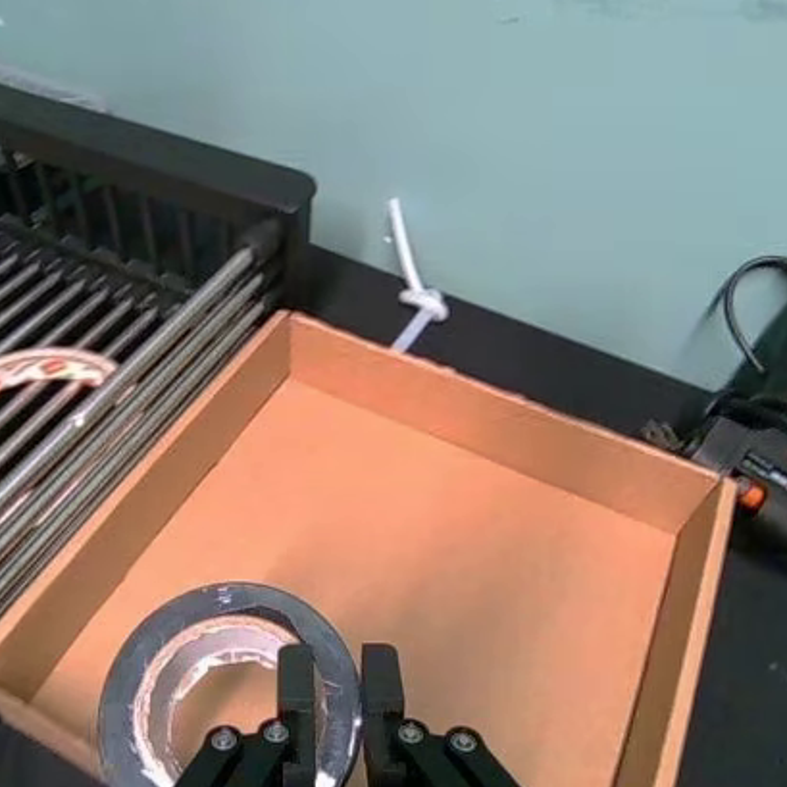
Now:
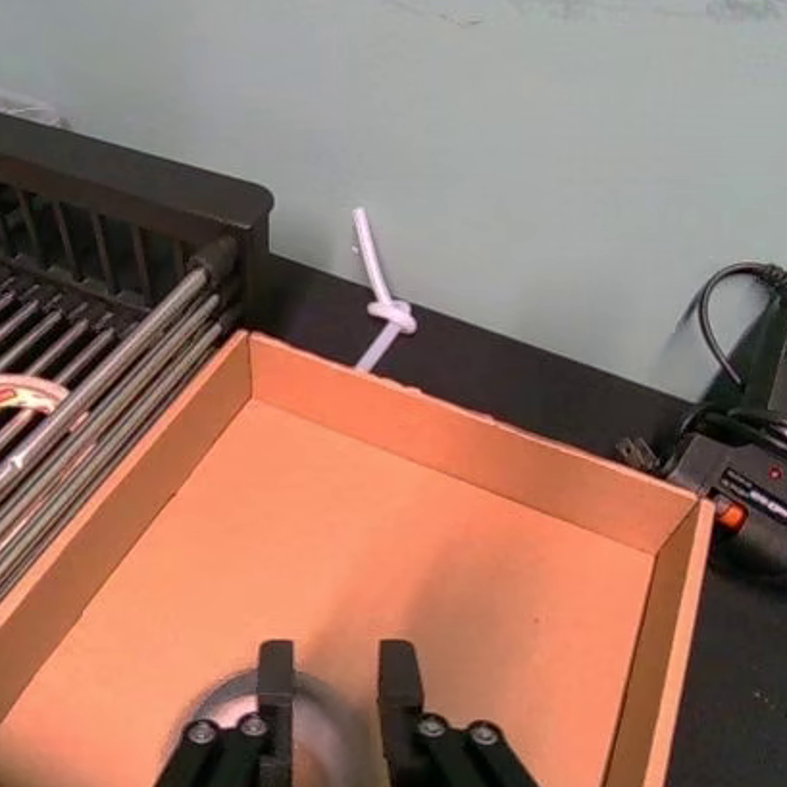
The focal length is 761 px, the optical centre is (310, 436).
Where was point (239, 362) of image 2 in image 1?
[278, 341]
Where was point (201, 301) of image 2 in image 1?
[244, 281]
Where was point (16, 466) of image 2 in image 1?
[75, 428]
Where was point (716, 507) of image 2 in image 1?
[738, 486]
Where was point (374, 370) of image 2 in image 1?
[409, 351]
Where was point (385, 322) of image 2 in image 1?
[417, 309]
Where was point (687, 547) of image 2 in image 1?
[709, 526]
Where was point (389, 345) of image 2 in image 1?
[421, 330]
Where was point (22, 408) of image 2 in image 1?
[70, 381]
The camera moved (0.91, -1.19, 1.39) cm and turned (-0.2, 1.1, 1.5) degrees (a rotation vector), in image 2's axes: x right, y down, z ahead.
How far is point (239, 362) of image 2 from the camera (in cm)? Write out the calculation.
Match in image 1: (278, 341)
Lens distortion: small
Without the rotation = (278, 341) rotated by (0.2, -1.1, -1.5) degrees = (261, 339)
Parallax in y = 339 − 362 = -23 px
Pixels from centre = 339 − 436 = -97 px
Depth = (focal length × move down − pixels from centre × move ahead) / parallax = (761 × (-1.19) − (-97) × 1.39) / (-23) = (-905.59 − (-134.83)) / (-23) = -770.76 / (-23) = 33.5 cm
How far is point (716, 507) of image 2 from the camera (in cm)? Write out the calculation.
Match in image 1: (738, 486)
Lens distortion: small
Without the rotation = (738, 486) rotated by (0.2, -1.1, -1.5) degrees = (720, 472)
Parallax in y = 472 − 507 = -35 px
Pixels from centre = 472 − 436 = 36 px
Depth = (focal length × move down − pixels from centre × move ahead) / parallax = (761 × (-1.19) − 36 × 1.39) / (-35) = (-905.59 − 50.04) / (-35) = -955.63 / (-35) = 27.3 cm
